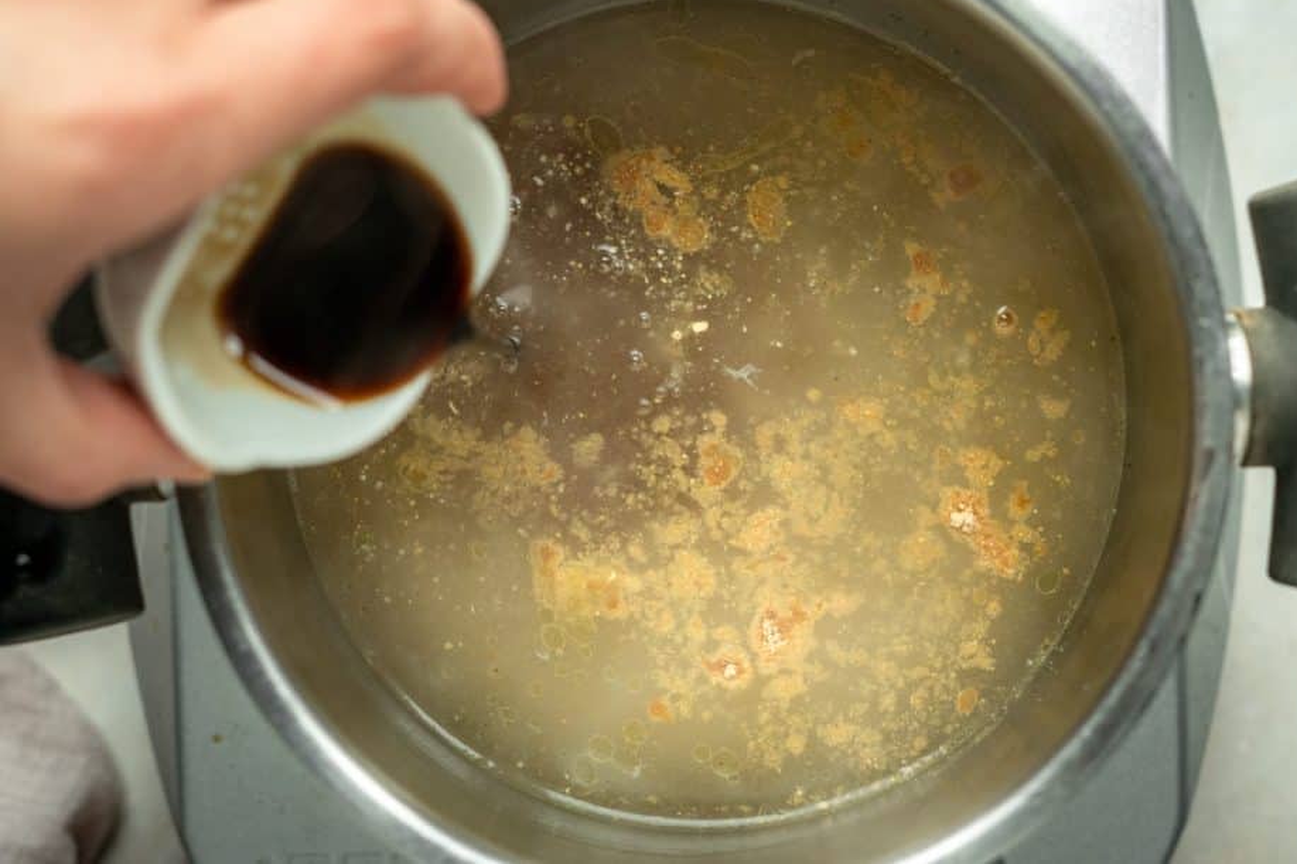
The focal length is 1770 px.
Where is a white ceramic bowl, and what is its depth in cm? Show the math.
Pixel: (215, 248)
Edges: (154, 409), (478, 123)
Apparent size = √((478 − 154)² + (409 − 123)²) = 432 px
Physical size ≈ 6.3 cm
Depth = focal length × physical size ÷ apparent size = 1770 × 6.3 ÷ 432 = 25.8 cm
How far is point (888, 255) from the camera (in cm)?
36.1
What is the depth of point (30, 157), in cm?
21.9
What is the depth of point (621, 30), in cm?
36.3
